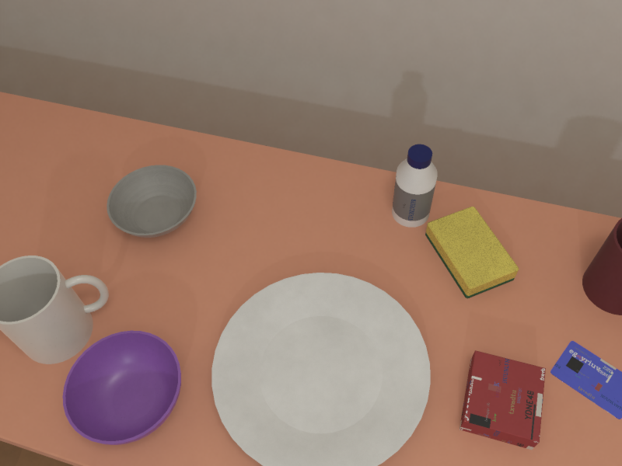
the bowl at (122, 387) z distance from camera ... 70.0cm
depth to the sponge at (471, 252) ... 76.1cm
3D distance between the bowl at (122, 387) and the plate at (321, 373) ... 23.4cm
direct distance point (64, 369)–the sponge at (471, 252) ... 52.4cm
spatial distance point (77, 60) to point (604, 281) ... 102.8cm
